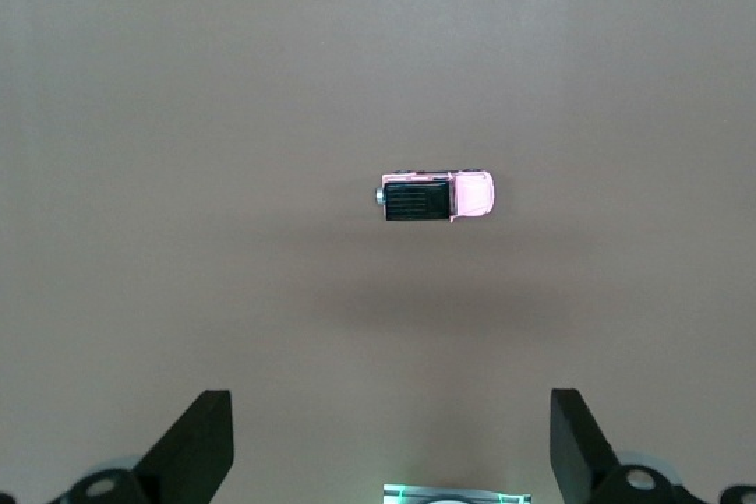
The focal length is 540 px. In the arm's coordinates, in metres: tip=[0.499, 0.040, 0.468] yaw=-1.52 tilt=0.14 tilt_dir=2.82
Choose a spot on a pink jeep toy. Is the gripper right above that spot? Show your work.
Pink jeep toy: pixel (412, 194)
Spot straight below the gripper: (439, 157)
Gap right in the picture: about -0.029 m
Gap up in the picture: about -0.033 m
Picture right, in the arm's axes = (cos(yaw), sin(yaw)) = (cos(-1.52), sin(-1.52)) = (0.051, -0.999)
Picture up, in the arm's axes = (-sin(yaw), cos(yaw)) = (0.999, 0.051)
Move = gap right * picture right + gap up * picture up = -0.029 * (0.051, -0.999) + (-0.033) * (0.999, 0.051) = (-0.034, 0.027) m
Goal = tip + move = (0.499, 0.040) + (-0.034, 0.027) = (0.465, 0.067) m
Distance to move = sqrt((-0.034)^2 + 0.027^2) = 0.043 m
Lined up (within 0.02 m)? 0.043 >= 0.02, so no
